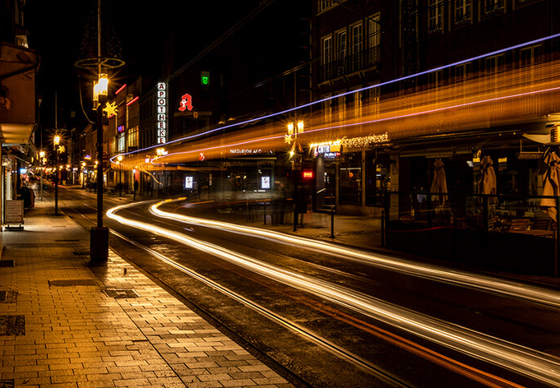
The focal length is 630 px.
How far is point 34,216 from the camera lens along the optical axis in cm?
3328

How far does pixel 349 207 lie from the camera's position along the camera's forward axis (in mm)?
35183

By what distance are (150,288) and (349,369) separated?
229 inches

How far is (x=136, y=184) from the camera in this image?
75.7 metres

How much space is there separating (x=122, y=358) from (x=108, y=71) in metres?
11.3

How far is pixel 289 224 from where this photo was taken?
88.6ft

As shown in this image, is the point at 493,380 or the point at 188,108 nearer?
the point at 493,380

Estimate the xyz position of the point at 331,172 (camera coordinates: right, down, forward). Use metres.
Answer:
(3.15, -1.35, 38.88)

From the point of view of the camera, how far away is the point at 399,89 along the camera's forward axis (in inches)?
1197

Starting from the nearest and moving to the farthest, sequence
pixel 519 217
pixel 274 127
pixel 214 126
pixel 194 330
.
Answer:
pixel 194 330 → pixel 519 217 → pixel 274 127 → pixel 214 126

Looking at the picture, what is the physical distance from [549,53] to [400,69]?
8.80 m

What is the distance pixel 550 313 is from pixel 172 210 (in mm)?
31420

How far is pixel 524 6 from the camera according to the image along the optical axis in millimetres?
23811

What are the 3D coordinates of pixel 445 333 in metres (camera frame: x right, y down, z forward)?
(2.13, 1.81, 8.44)

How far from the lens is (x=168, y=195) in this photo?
65216 millimetres

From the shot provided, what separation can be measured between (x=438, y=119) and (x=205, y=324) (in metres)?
20.7

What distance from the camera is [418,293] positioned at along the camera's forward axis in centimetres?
1133

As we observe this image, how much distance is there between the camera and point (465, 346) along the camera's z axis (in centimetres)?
782

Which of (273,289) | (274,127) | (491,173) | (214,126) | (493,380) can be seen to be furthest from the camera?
(214,126)

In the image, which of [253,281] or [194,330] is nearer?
[194,330]

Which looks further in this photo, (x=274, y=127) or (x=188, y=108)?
(x=188, y=108)

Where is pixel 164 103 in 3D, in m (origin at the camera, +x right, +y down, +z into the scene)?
(-13.42, -10.43, 71.62)

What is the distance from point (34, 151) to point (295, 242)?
3776 cm
